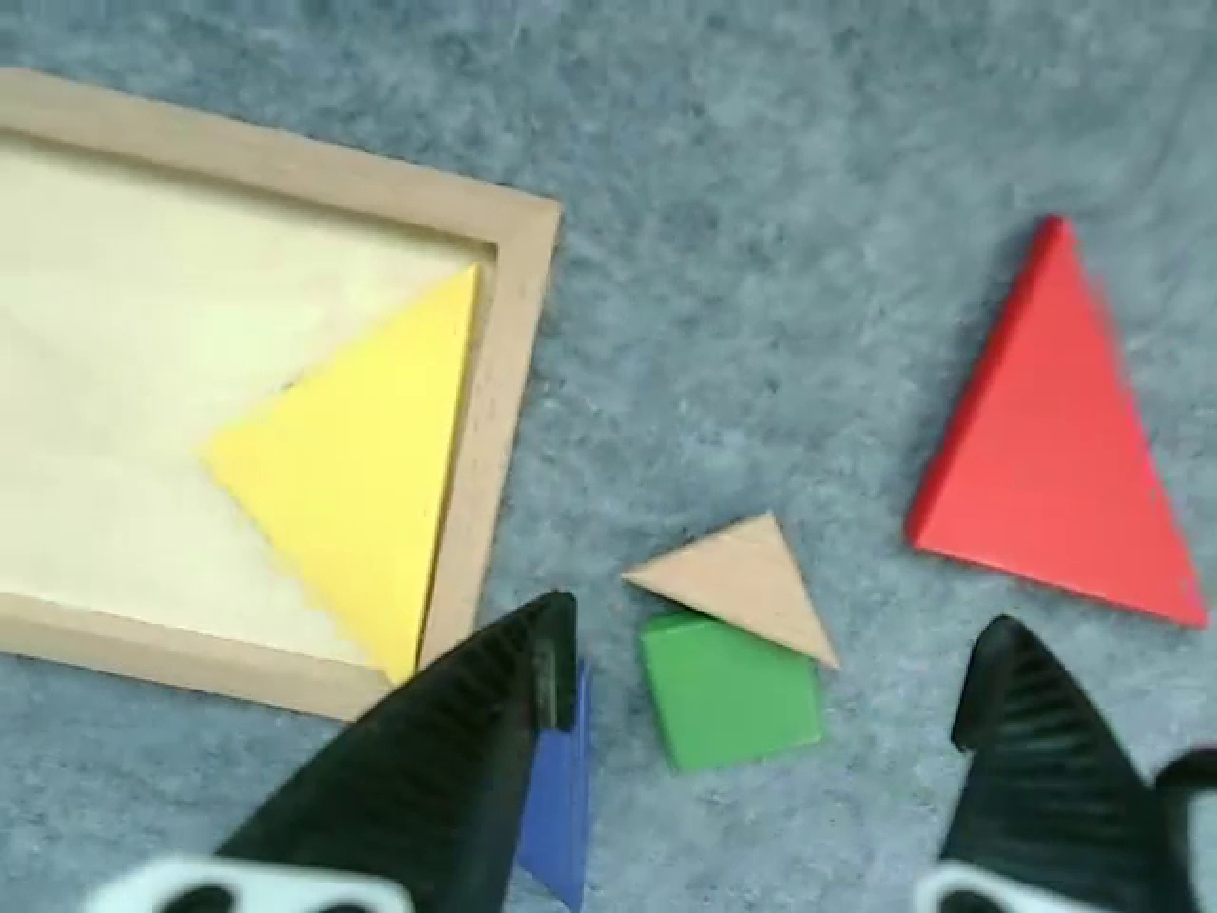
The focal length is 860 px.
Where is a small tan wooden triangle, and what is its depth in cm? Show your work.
Pixel: (742, 581)
Edges: (728, 623), (773, 518)
Apparent size = √((773 - 728)² + (623 - 518)²) = 114 px
Real size ≈ 2.4 cm
Distance = focal length × real size / apparent size = 860 × 2.4 / 114 = 18.1 cm
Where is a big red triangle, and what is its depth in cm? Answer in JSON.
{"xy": [1056, 459], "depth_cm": 17.1}
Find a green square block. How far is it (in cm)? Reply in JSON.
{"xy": [727, 691], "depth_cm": 18.8}
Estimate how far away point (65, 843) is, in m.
0.22
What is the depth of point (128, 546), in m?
0.19
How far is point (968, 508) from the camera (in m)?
0.17
